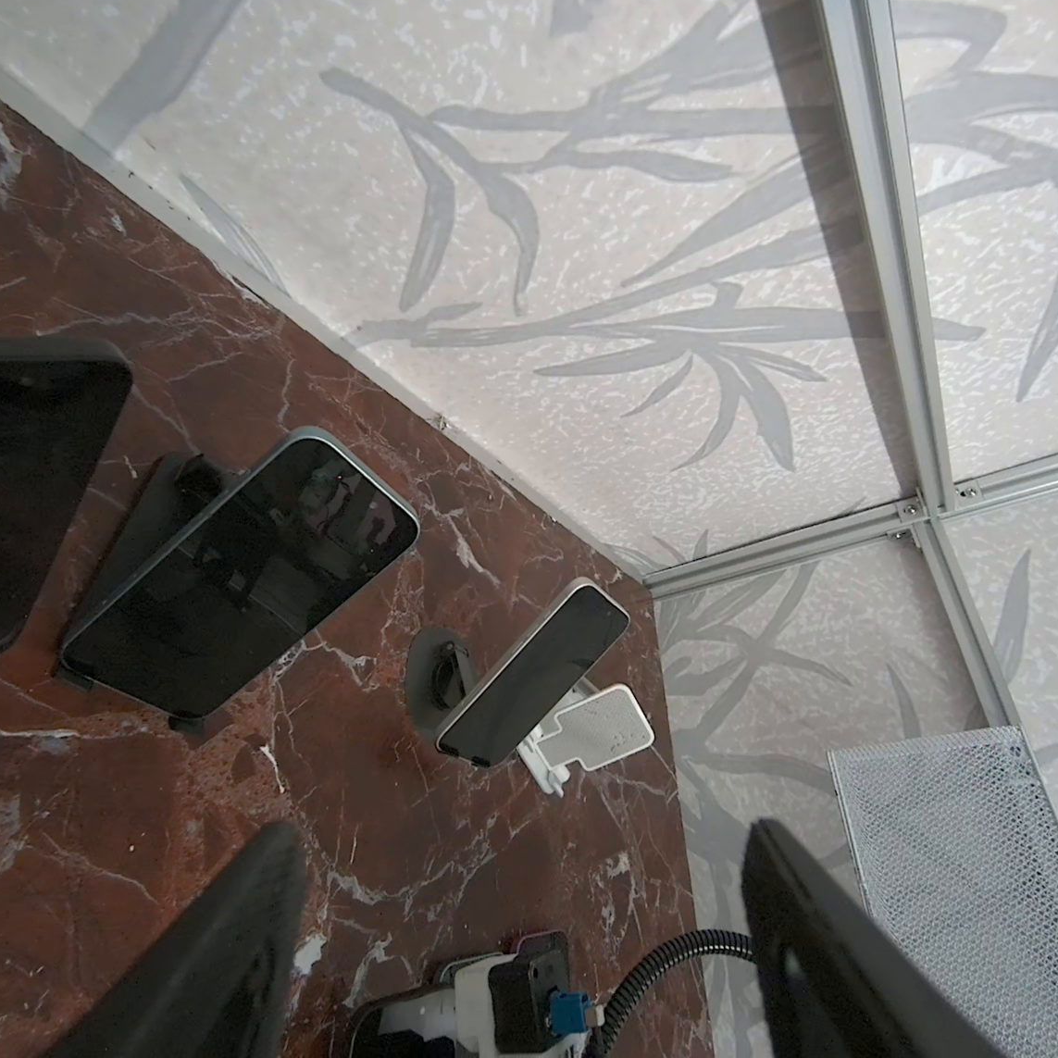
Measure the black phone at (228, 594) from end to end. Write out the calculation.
True span ~ 14.6 cm
Edges: (118, 690), (372, 472)
Apparent span = sqrt((372 - 118)**2 + (690 - 472)**2) = 335 px
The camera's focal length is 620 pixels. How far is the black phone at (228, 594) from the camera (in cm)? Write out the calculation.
Distance from the camera = focal length * true span / apparent span = 620 * 14.6 / 335 = 27.0 cm
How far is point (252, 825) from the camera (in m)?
0.33
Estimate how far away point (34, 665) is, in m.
0.27
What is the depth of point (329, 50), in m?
0.35
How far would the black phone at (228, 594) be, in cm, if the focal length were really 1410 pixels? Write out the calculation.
Distance from the camera = focal length * true span / apparent span = 1410 * 14.6 / 335 = 61.5 cm
